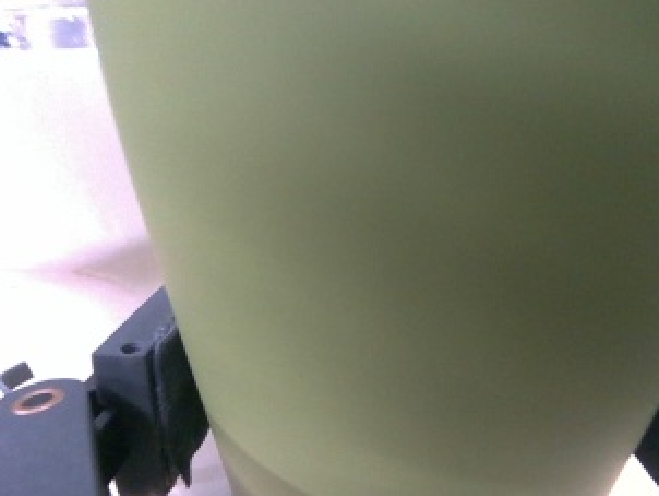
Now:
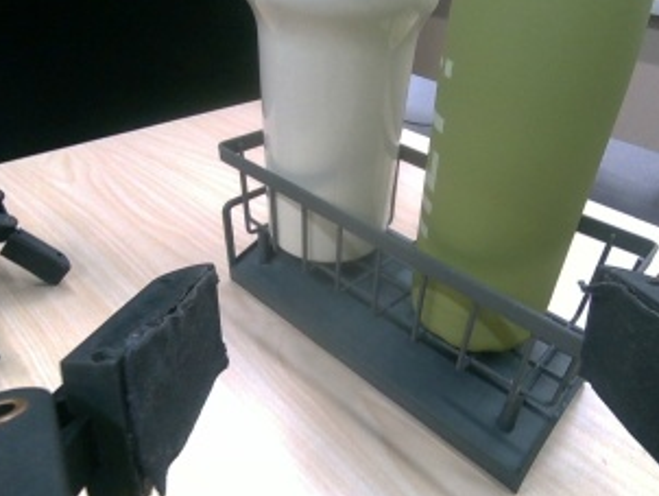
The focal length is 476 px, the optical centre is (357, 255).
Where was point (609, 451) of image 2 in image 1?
out of view
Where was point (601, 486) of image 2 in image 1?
out of view
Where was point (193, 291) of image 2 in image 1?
on the gripper
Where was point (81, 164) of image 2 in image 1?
out of view
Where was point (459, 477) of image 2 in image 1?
out of view
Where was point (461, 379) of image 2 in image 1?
out of view
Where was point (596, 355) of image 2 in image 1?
on the gripper
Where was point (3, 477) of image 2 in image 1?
on the gripper
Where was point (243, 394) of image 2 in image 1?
out of view
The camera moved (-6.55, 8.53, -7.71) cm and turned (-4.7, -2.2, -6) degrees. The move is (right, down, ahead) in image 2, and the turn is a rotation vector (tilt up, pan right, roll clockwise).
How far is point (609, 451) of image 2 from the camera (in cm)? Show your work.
Same point in image 1: out of view, so can't triangulate
Depth ≈ 24.9 cm
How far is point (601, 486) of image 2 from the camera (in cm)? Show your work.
Same point in image 1: out of view, so can't triangulate
Depth ≈ 23.3 cm
